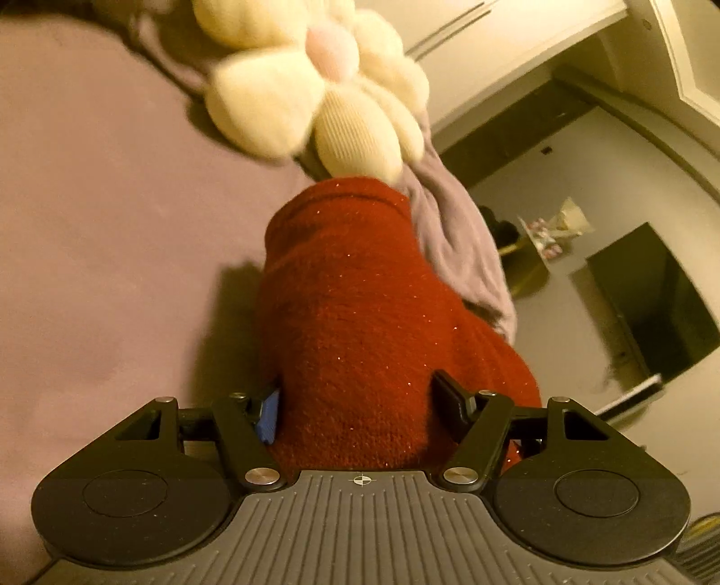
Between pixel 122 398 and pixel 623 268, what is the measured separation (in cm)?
227.1

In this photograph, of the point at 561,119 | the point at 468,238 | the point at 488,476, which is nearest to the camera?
the point at 488,476

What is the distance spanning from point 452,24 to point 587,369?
6.981 ft

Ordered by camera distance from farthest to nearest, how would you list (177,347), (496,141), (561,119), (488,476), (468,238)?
(496,141) > (561,119) > (468,238) > (177,347) > (488,476)

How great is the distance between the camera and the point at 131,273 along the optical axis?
0.194 m

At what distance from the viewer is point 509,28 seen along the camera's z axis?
135.0 cm

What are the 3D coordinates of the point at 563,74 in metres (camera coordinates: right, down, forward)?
(2.211, -2.443, 2.557)

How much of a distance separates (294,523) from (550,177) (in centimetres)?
301.4

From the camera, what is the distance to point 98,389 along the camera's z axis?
0.141m

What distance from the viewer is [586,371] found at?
1.595 metres

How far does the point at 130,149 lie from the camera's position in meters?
0.236

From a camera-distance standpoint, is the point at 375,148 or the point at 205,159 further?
the point at 375,148

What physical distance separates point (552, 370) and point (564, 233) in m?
0.854

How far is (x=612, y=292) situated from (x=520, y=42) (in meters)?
1.612

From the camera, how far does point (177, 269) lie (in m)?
0.229

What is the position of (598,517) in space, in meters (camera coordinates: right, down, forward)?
(0.044, 0.041, 0.040)

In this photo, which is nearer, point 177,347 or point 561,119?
point 177,347

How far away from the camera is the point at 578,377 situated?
63.71 inches

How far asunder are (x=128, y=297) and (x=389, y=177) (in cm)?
40.1

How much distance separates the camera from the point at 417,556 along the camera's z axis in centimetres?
4.1

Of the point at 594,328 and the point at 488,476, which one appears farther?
the point at 594,328

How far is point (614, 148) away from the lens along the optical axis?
1977 mm

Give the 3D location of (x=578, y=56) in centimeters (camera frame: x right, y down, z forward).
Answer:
(220.2, -245.4, 219.2)
